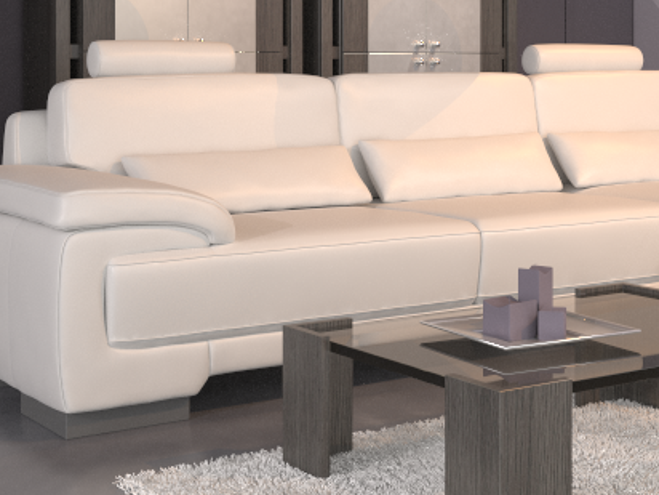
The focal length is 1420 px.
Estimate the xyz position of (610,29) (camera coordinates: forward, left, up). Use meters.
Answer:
(7.42, -1.50, 1.16)

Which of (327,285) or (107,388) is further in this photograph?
(327,285)

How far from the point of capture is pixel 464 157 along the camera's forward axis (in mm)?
4200

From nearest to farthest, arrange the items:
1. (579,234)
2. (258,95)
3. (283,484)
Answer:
(283,484) < (579,234) < (258,95)

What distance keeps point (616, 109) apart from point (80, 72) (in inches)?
83.6

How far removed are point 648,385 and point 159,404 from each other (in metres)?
1.10

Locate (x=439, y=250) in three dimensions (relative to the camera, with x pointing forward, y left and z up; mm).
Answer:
(3513, -270, -8)

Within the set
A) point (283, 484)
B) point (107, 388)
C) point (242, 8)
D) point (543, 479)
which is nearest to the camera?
point (543, 479)

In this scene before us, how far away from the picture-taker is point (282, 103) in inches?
158

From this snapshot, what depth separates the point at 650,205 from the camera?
3920 mm

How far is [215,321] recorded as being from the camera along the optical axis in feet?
10.6

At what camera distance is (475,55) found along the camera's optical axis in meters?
6.47

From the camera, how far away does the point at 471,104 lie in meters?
4.35

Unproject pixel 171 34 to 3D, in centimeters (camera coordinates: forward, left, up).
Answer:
(570, 63, 85)

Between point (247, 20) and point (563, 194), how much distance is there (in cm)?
210

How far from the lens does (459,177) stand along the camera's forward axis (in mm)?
4157

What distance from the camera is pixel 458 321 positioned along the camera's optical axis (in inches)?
110

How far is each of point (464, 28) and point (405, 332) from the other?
3833mm

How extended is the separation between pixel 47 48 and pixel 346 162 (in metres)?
2.00

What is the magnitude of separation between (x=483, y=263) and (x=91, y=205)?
1.05 m

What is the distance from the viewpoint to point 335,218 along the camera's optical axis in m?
3.60

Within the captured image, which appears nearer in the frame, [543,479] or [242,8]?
[543,479]

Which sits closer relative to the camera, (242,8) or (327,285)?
(327,285)
